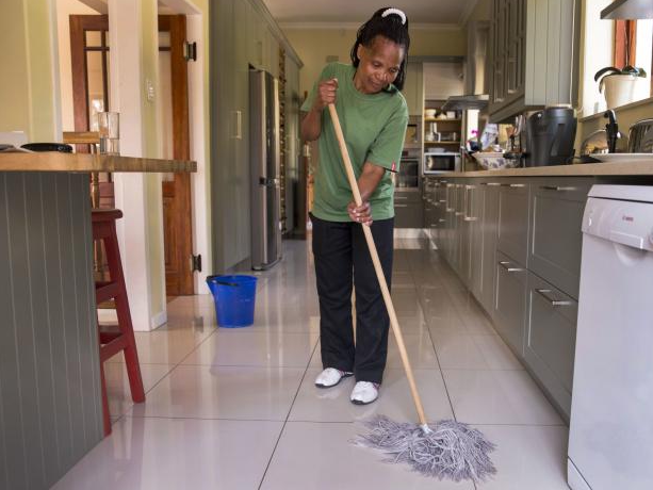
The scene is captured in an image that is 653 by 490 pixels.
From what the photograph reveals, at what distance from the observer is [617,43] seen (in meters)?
3.20

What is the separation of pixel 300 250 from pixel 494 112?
2684 millimetres

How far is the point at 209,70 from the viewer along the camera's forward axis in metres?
3.97

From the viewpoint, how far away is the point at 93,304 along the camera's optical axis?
71.3 inches

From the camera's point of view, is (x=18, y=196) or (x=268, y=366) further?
(x=268, y=366)

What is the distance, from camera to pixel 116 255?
7.02 feet

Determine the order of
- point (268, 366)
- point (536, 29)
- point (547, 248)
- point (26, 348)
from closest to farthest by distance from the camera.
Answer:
point (26, 348), point (547, 248), point (268, 366), point (536, 29)

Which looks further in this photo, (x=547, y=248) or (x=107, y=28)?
(x=107, y=28)

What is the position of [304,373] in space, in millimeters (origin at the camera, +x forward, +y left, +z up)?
(2450, 92, -535)

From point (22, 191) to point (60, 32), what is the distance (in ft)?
12.6

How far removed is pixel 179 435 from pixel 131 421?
8.7 inches

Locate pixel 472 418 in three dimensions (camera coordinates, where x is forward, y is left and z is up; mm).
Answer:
(1984, -501, -594)

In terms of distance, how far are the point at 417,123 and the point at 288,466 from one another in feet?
21.8

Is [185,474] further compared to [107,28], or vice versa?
[107,28]

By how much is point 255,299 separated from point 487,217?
147 cm

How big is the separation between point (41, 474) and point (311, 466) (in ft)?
2.30

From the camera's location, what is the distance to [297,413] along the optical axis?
204cm

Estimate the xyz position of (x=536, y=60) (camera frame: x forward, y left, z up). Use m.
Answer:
(3.57, -1.30, 1.15)

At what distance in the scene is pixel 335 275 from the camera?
228 centimetres

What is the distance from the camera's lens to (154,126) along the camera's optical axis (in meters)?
3.24

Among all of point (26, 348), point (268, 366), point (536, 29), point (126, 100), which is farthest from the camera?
point (536, 29)

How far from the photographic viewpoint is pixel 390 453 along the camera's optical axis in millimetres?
1730

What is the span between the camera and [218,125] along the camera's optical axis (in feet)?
13.4
